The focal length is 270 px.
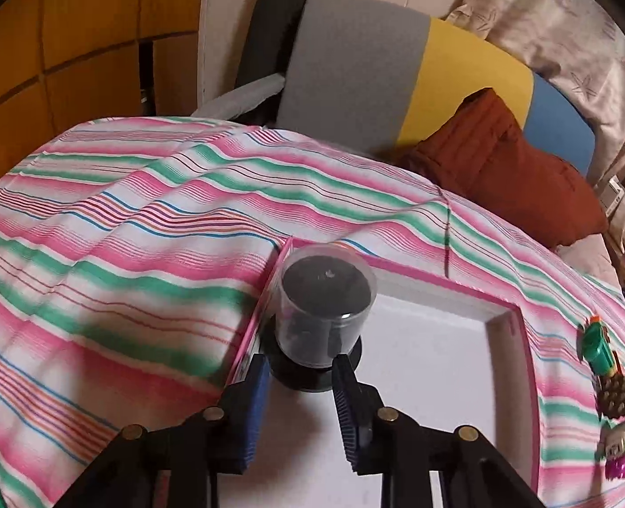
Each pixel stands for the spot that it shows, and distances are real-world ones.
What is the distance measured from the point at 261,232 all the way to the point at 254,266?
3.5cm

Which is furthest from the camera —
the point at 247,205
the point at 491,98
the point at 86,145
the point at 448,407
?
the point at 491,98

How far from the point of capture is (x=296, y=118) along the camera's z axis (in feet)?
2.621

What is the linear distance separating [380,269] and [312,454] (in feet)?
0.398

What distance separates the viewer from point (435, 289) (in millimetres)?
178

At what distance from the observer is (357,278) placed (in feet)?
0.360

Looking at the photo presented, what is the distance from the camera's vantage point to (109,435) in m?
0.094

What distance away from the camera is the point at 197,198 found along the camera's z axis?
0.752 feet

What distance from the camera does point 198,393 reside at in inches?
4.43

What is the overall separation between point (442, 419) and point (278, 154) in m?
0.301

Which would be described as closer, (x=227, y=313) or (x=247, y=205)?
(x=227, y=313)

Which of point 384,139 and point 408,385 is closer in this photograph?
point 408,385

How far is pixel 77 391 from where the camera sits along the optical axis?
10.4cm

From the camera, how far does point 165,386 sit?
11.3 cm

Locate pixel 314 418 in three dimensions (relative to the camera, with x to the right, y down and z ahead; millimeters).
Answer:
(2, 86, 126)

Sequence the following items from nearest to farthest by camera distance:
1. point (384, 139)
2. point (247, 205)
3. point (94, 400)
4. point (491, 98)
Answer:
point (94, 400) < point (247, 205) < point (491, 98) < point (384, 139)

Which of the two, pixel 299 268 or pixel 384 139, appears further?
pixel 384 139

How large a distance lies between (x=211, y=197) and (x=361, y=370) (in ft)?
0.629

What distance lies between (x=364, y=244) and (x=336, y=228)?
0.099ft

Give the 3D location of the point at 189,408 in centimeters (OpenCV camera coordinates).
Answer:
(-6.0, 7.3, 10.7)

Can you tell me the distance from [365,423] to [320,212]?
0.199 meters

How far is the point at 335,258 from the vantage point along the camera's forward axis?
4.57 inches

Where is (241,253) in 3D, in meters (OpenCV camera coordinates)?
(-0.048, -0.001, 0.179)
